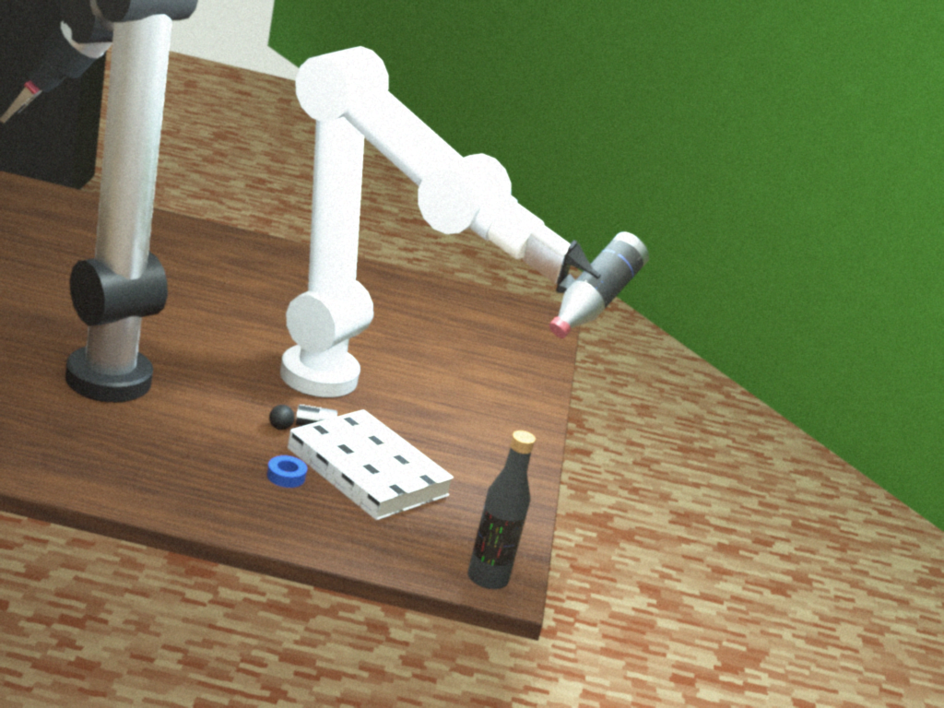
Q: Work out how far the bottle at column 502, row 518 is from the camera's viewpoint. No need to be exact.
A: 2.0 metres.
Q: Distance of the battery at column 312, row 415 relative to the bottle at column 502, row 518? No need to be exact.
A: 0.5 metres.
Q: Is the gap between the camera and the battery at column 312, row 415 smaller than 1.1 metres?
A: No.
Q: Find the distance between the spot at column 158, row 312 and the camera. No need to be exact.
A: 2.3 metres.
